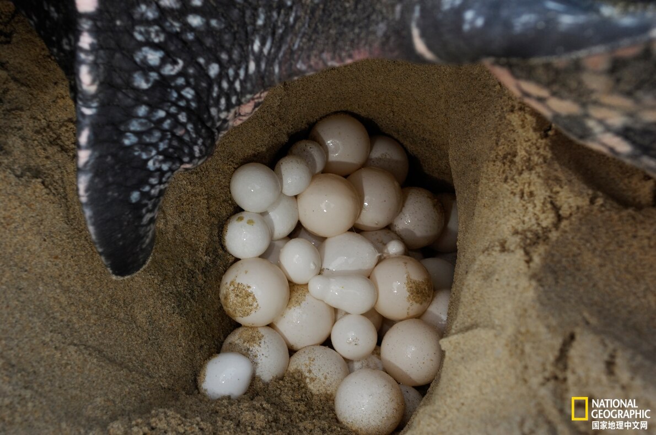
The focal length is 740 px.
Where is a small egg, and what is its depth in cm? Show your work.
Location: (254, 292)
Edge pixels: (219, 289), (289, 294)
Size in the image = sqrt((289 - 219)^2 + (294 - 289)^2) = 70 px
Physical size ≈ 5.3 cm
Depth = focal length * physical size / size in the image = 740 * 5.3 / 70 = 56.0 cm
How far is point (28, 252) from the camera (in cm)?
48.8
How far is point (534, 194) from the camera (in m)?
0.454
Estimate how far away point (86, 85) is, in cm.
44.1
